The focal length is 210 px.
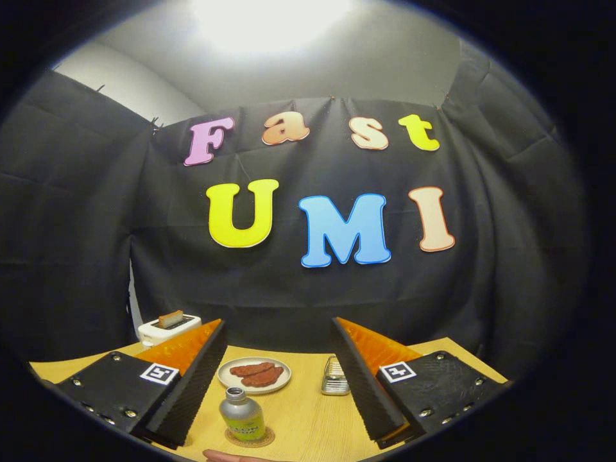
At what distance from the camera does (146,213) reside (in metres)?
0.860

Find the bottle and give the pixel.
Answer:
(242,413)

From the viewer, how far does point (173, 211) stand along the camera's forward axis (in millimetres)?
840

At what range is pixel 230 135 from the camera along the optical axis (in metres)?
0.907

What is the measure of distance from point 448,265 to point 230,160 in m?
1.070

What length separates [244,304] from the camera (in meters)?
0.720

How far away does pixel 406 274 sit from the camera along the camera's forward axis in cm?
70.5

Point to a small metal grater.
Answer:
(334, 376)

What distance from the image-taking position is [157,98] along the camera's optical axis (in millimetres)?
1272

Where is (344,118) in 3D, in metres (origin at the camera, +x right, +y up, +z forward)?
(0.201, 0.629, 0.885)

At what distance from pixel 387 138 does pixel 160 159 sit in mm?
1218

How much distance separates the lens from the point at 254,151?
0.866m

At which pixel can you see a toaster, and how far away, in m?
(162,335), 0.375 m

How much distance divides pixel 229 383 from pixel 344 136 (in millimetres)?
1102

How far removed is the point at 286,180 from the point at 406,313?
2.469 feet

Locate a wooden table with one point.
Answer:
(308, 417)

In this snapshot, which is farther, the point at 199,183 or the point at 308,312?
the point at 199,183

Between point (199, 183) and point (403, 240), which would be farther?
point (199, 183)

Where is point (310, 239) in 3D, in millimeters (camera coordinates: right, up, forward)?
(9, -35, 755)

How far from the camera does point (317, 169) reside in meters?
0.818

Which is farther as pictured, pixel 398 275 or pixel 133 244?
pixel 133 244
